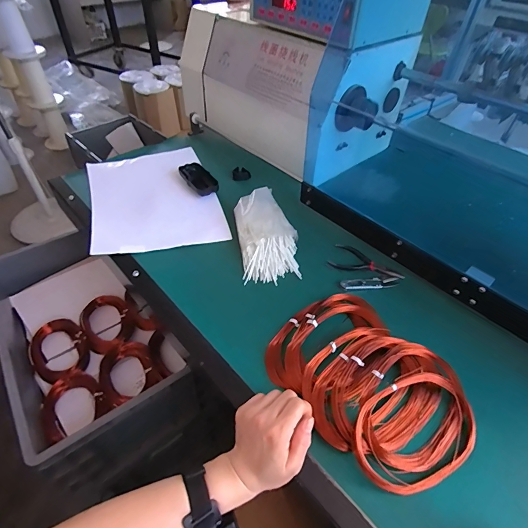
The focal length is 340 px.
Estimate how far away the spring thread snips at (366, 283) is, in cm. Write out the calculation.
Edges: (340, 286), (399, 281)
Actual size ≈ 9.9 cm
Size in pixels = sqrt((399 - 340)^2 + (286 - 281)^2) = 59 px
Distance = focal length * actual size / size in pixels = 340 * 9.9 / 59 = 57.1 cm
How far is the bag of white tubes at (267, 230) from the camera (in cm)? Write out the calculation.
Edges: (262, 187), (275, 284)
Actual size ≈ 18.1 cm
Size in pixels = sqrt((275 - 262)^2 + (284 - 187)^2) = 98 px
Distance = focal length * actual size / size in pixels = 340 * 18.1 / 98 = 62.8 cm
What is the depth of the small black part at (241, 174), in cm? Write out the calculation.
Edges: (232, 174), (250, 174)
Actual size ≈ 4.3 cm
Size in pixels = 250 - 232 = 18 px
Distance = focal length * actual size / size in pixels = 340 * 4.3 / 18 = 81.2 cm
